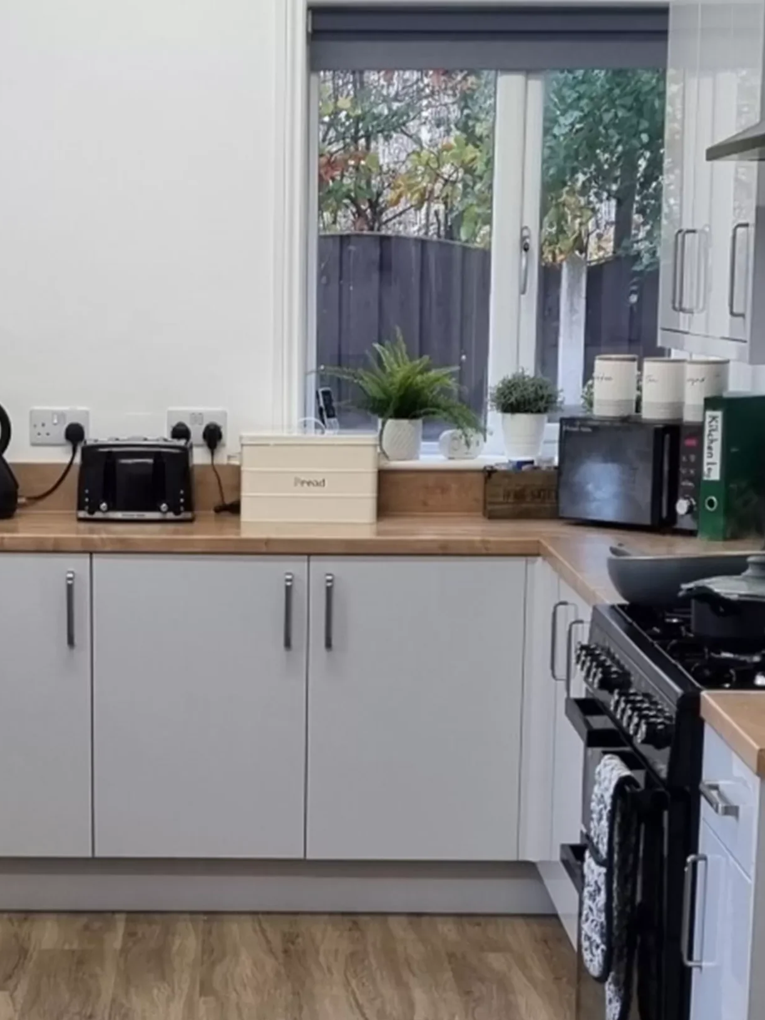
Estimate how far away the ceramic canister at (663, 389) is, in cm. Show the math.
Edges: (663, 356), (663, 421)
Actual size ≈ 14.5 cm
Size in the image = 421 - 356 = 65 px
Focal length ≈ 1700 px
Distance from the camera = focal length * actual size / size in the image = 1700 * 14.5 / 65 = 379.2 cm
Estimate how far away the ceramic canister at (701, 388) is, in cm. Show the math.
Edges: (701, 357), (701, 421)
Actual size ≈ 14.4 cm
Size in the image = 421 - 357 = 64 px
Distance from the camera = focal length * actual size / size in the image = 1700 * 14.4 / 64 = 382.5 cm
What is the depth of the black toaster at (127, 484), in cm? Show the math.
Edges: (77, 480), (192, 479)
Actual size ≈ 26.6 cm
Size in the image = sqrt((192 - 77)^2 + (480 - 479)^2) = 115 px
Distance from the camera = focal length * actual size / size in the image = 1700 * 26.6 / 115 = 393.2 cm
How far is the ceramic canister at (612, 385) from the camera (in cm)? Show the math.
Edges: (615, 354), (615, 417)
Actual size ≈ 14.7 cm
Size in the image = 417 - 354 = 63 px
Distance from the camera = focal length * actual size / size in the image = 1700 * 14.7 / 63 = 396.7 cm
